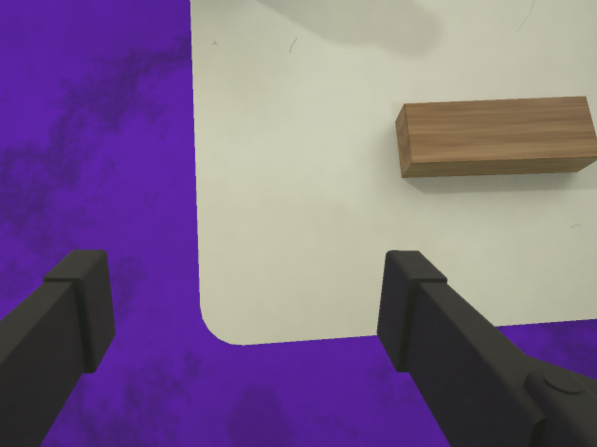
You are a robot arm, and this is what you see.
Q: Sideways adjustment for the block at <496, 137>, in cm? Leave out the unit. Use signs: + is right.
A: +10.0
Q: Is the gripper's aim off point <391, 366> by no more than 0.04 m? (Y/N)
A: N.
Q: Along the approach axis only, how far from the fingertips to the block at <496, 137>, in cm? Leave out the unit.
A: 6.8
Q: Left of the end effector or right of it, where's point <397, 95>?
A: right
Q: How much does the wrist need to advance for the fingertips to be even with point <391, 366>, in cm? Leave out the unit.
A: 3.4
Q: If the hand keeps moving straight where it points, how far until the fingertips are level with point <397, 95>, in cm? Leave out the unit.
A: 10.0
